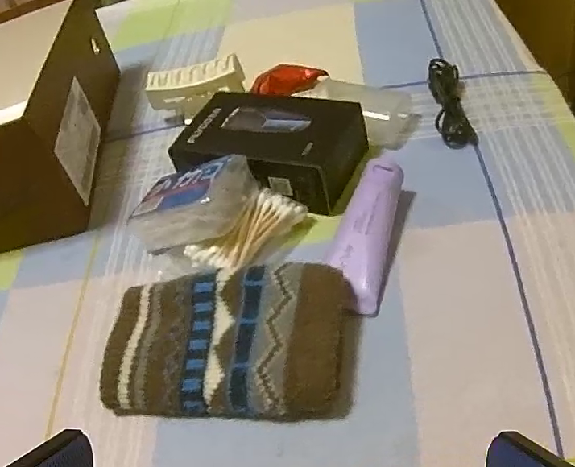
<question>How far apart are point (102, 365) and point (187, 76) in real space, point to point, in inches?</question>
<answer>11.0 in</answer>
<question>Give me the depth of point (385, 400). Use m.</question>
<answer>0.324 m</answer>
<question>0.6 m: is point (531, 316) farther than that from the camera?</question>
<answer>No</answer>
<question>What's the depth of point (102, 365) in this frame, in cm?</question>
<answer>35.4 cm</answer>
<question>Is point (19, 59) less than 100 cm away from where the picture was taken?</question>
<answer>Yes</answer>
